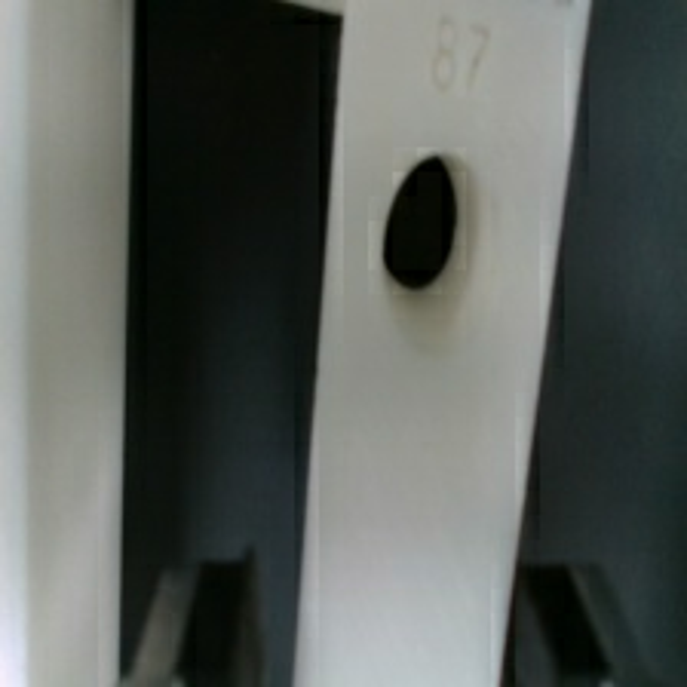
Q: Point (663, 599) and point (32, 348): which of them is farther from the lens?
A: point (663, 599)
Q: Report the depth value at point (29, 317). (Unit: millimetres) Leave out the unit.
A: 68
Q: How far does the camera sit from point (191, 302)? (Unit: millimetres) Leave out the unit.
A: 97
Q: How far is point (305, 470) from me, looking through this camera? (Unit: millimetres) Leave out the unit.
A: 101
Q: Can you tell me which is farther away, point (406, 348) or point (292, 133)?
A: point (292, 133)
